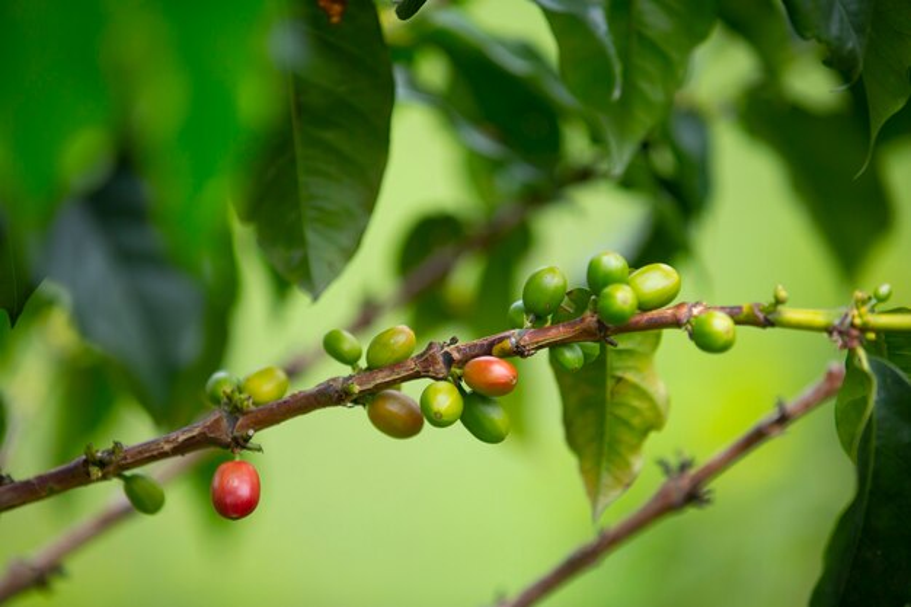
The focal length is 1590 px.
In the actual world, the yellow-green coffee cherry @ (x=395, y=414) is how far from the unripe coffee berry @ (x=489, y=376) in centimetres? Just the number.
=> 3.0
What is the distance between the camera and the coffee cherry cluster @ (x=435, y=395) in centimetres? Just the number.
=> 38.2
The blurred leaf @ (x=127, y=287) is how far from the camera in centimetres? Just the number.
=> 59.2
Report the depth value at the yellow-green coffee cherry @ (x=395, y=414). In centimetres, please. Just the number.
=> 39.4
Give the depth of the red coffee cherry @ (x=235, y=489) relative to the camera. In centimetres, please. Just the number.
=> 38.6
